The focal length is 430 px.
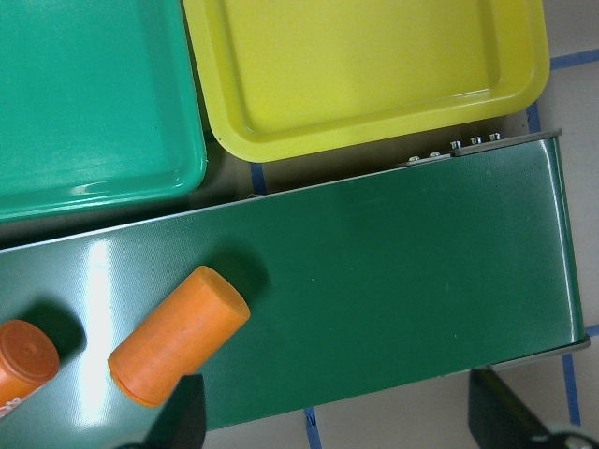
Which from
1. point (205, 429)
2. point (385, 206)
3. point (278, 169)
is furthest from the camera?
point (278, 169)

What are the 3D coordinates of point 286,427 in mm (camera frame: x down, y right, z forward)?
(179, -16, 376)

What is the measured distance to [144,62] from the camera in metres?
0.334

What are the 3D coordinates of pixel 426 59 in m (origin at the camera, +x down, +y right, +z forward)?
(-0.131, 0.098, 0.350)

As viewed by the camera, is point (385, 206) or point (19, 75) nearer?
point (385, 206)

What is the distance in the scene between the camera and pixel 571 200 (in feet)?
1.230

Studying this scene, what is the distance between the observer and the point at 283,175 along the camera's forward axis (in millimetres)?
355

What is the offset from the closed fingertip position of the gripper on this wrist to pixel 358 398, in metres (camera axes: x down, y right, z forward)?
(0.095, 0.036, 0.218)

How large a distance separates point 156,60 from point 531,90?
0.290 metres

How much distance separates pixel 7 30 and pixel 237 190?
0.690 ft

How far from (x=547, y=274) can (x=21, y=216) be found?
0.385 metres

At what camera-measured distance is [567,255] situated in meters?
0.307

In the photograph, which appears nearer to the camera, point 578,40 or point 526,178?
point 526,178

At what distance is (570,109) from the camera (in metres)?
0.366

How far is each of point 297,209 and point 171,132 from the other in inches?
4.97

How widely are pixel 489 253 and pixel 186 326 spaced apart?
21.1 cm

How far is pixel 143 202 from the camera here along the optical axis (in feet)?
1.076

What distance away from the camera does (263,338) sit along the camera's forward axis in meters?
0.298

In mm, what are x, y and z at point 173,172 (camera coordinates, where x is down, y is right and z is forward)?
(-38, -103, 339)

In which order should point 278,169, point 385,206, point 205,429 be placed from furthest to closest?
point 278,169 → point 385,206 → point 205,429

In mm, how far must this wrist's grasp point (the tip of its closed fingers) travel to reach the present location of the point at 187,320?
137

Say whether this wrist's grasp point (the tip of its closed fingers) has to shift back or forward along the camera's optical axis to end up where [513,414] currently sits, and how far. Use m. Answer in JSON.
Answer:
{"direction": "back", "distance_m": 0.044}

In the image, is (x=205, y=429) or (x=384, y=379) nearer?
(x=205, y=429)

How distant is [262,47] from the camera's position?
0.339m

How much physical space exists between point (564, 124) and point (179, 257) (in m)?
0.332

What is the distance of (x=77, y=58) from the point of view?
331mm

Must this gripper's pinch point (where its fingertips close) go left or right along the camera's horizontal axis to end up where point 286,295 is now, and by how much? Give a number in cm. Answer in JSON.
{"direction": "left", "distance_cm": 2.3}
